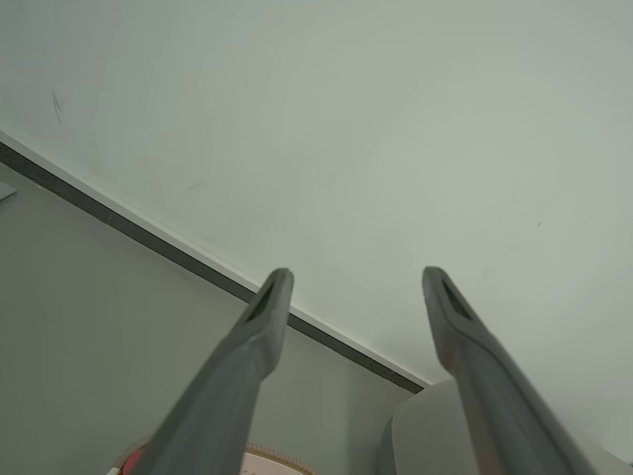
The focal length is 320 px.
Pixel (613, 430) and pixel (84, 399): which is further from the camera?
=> Pixel (613, 430)
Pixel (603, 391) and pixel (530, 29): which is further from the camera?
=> Pixel (603, 391)
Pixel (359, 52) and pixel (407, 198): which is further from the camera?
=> Pixel (407, 198)
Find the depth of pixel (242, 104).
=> 58.2 cm
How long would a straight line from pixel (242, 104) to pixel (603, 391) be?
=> 135.9 cm
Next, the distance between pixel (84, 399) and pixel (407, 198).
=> 63.7 cm
